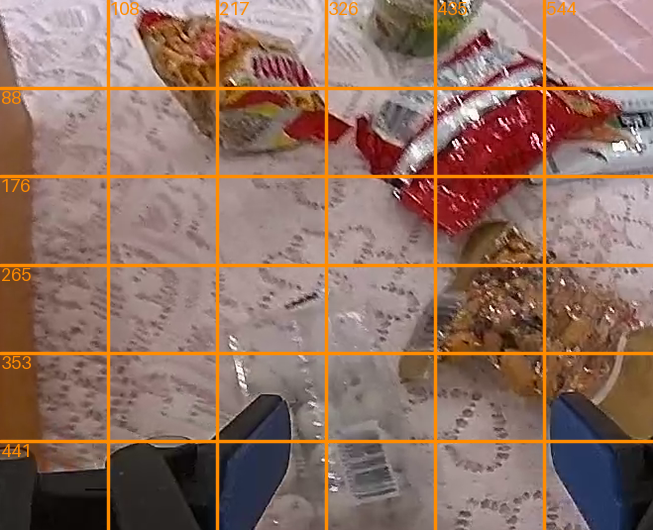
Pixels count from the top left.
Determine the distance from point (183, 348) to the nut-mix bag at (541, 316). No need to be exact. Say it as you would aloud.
One hundred thirty-five millimetres.
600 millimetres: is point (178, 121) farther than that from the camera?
No.
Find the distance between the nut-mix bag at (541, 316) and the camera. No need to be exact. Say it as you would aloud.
Two hundred sixty-one millimetres.
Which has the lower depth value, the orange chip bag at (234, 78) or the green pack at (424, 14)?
The orange chip bag.
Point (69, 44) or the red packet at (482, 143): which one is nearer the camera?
The red packet at (482, 143).
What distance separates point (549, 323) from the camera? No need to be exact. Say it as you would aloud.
Two hundred sixty millimetres.
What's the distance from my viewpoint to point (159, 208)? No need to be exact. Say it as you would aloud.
Three hundred twenty-six millimetres.
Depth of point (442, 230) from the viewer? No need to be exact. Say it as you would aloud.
Three hundred four millimetres.
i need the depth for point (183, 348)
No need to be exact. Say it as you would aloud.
Two hundred eighty-two millimetres.
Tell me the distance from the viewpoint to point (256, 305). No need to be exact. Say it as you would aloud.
Two hundred ninety-five millimetres.
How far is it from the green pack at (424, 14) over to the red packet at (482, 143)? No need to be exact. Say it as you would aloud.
Eighty-nine millimetres.
